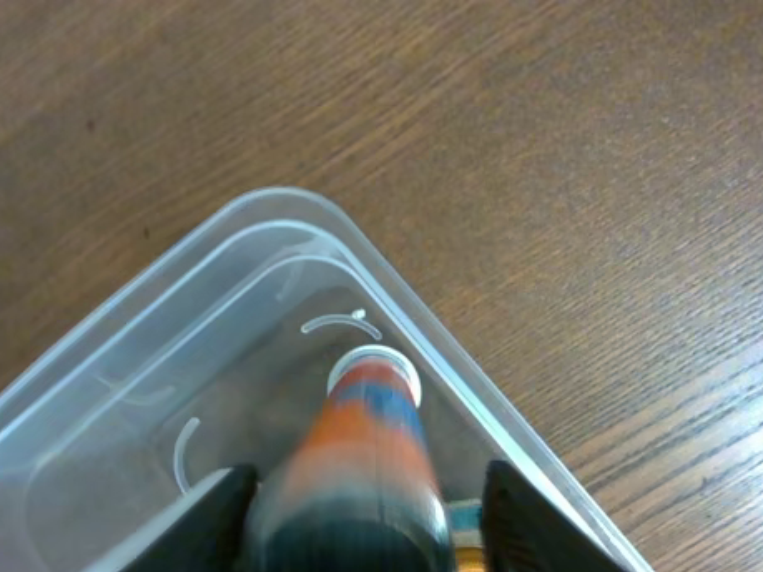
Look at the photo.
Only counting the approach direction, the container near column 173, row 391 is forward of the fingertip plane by 10.7 cm.
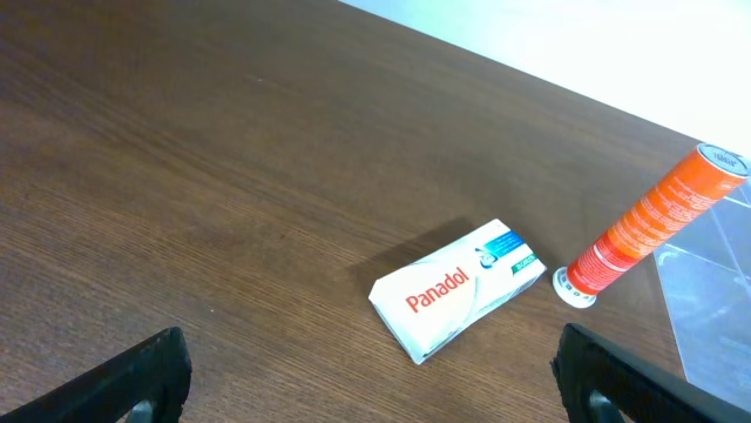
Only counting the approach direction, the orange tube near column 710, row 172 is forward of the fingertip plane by 11.6 cm.
